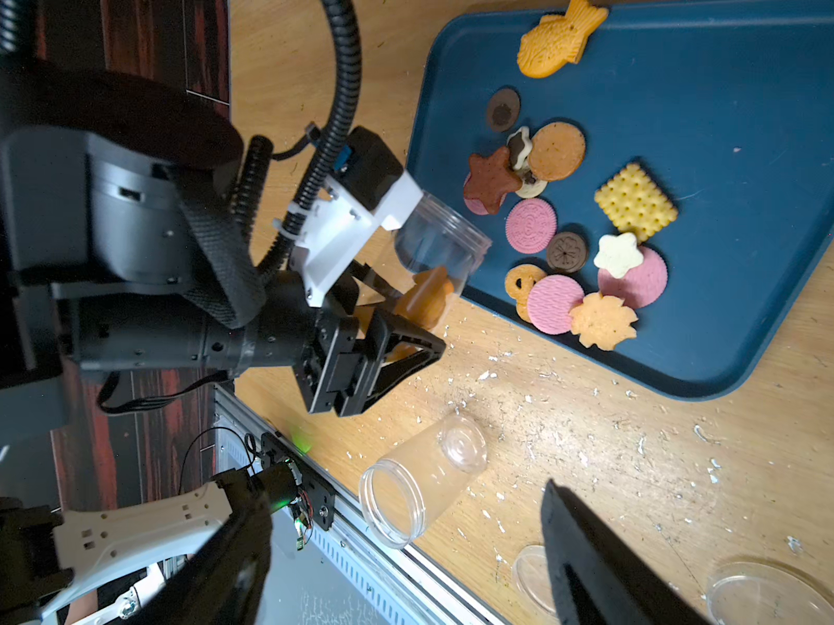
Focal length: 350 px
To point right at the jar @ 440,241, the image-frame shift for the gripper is up.
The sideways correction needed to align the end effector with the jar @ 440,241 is 0.9 inches right.
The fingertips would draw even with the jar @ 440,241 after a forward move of 6.2 inches.
